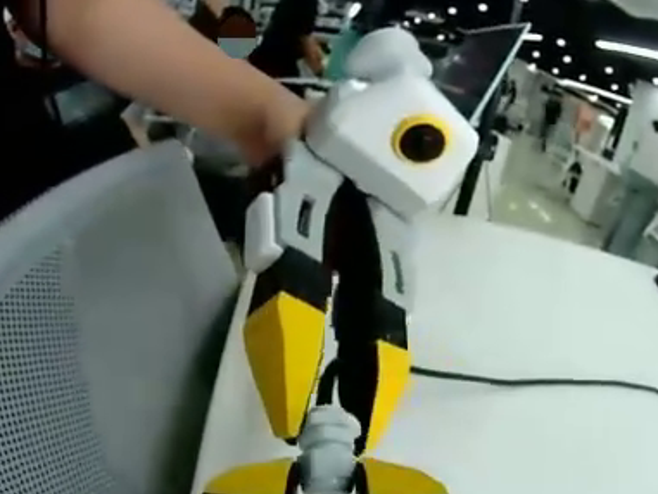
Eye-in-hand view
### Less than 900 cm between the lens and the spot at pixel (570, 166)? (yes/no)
Yes.

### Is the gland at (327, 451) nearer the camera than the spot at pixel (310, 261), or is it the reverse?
The gland at (327, 451).

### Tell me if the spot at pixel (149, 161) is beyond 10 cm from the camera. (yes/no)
Yes.

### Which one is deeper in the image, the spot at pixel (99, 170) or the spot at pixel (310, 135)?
The spot at pixel (99, 170).

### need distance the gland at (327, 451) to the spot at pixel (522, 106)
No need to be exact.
618 cm.

